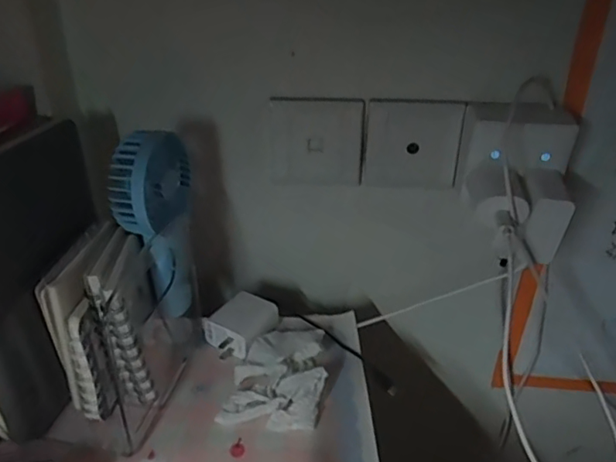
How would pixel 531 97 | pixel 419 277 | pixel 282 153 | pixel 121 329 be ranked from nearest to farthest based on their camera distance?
pixel 121 329
pixel 531 97
pixel 282 153
pixel 419 277

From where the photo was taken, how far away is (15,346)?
0.416 m

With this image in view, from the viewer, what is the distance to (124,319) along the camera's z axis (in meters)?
0.402

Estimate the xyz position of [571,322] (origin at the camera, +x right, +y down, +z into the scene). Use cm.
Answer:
(30.0, 10.4, 62.1)

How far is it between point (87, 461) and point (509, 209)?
384 mm

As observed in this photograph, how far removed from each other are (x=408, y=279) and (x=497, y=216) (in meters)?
0.179

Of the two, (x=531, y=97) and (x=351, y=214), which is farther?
(x=351, y=214)

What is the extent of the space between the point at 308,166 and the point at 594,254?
1.031ft

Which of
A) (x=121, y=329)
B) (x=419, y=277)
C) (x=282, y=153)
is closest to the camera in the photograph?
(x=121, y=329)

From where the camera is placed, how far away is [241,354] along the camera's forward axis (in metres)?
0.502

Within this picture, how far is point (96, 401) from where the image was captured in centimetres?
42.7

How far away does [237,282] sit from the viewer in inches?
24.35

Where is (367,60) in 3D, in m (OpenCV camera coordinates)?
(0.053, -0.149, 0.477)

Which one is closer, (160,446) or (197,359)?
(160,446)

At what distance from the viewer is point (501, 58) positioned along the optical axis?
18.82 inches

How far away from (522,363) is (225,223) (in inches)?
15.55

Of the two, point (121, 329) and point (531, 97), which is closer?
point (121, 329)

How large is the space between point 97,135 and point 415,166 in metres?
0.306

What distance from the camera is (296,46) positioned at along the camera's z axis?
481 millimetres

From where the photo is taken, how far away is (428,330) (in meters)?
0.638

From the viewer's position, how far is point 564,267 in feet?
1.898

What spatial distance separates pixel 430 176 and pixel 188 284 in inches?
9.85

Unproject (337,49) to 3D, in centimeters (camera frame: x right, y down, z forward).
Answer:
(2.6, -15.7, 46.8)
